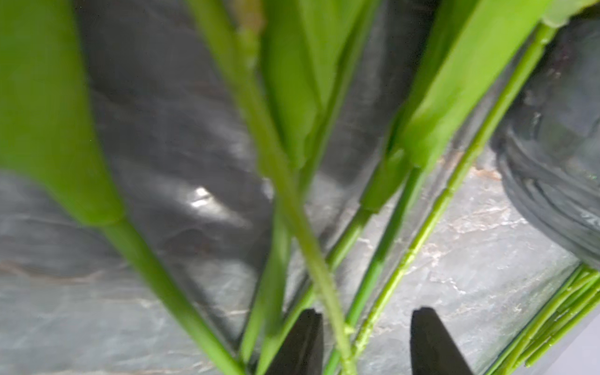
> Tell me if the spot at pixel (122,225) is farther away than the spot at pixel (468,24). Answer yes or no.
Yes.
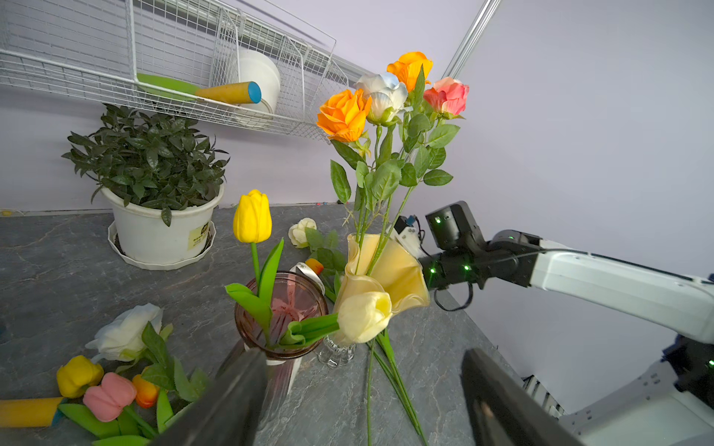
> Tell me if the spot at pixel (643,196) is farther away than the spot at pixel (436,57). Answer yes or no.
No.
